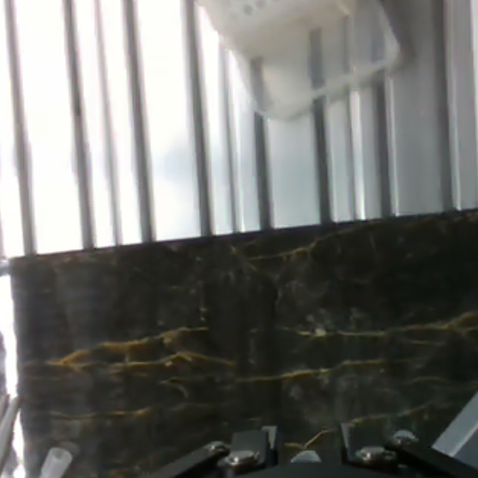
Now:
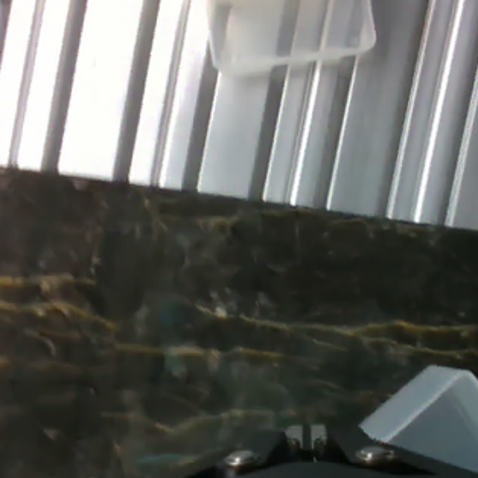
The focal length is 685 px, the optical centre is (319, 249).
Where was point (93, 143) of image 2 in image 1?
[178, 209]
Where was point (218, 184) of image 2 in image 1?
[291, 218]
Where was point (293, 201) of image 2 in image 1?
[362, 216]
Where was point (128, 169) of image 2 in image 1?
[212, 224]
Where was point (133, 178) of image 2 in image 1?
[217, 231]
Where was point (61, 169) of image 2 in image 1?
[158, 237]
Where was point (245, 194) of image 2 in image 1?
[317, 220]
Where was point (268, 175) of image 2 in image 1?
[334, 198]
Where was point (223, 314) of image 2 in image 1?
[322, 333]
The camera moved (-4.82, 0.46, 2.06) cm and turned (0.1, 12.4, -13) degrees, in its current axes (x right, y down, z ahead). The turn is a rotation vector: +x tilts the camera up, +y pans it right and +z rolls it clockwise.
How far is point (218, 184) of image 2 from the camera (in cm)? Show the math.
In image 1: (291, 218)
Lens distortion: small
Without the rotation = (291, 218) rotated by (-0.1, -12.4, 13) degrees = (148, 195)
Parallax in x = 148 - 218 = -70 px
Pixels from centre = 148 - 319 = -171 px
Depth = (focal length × move right - pixels from centre × move ahead) / parallax = (685 × (-4.82) - (-171) × 2.06) / (-70) = (-3301.7 - (-352.26)) / (-70) = -2949.44 / (-70) = 42.1 cm
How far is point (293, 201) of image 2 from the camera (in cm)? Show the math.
In image 1: (362, 216)
Lens distortion: small
Without the rotation = (362, 216) rotated by (-0.1, -12.4, 13) degrees = (220, 211)
Parallax in x = 220 - 293 = -73 px
Pixels from centre = 220 - 319 = -99 px
Depth = (focal length × move right - pixels from centre × move ahead) / parallax = (685 × (-4.82) - (-99) × 2.06) / (-73) = (-3301.7 - (-203.94)) / (-73) = -3097.76 / (-73) = 42.4 cm
